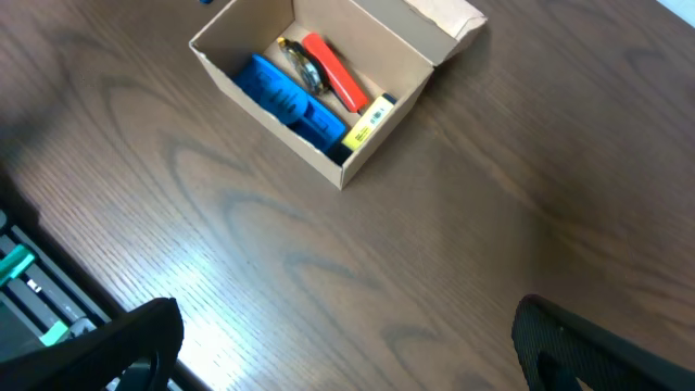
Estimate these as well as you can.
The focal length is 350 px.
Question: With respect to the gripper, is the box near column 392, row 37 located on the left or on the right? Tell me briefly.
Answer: Right, I think.

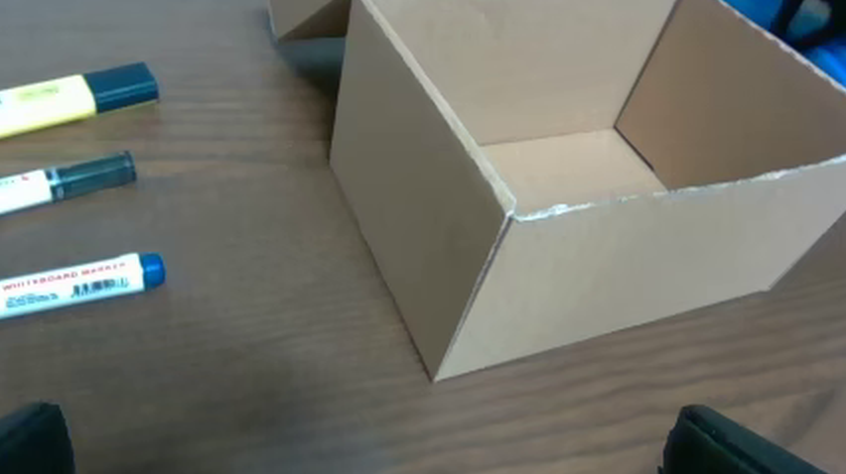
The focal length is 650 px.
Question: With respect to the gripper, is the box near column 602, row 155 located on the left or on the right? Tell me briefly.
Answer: Right, I think.

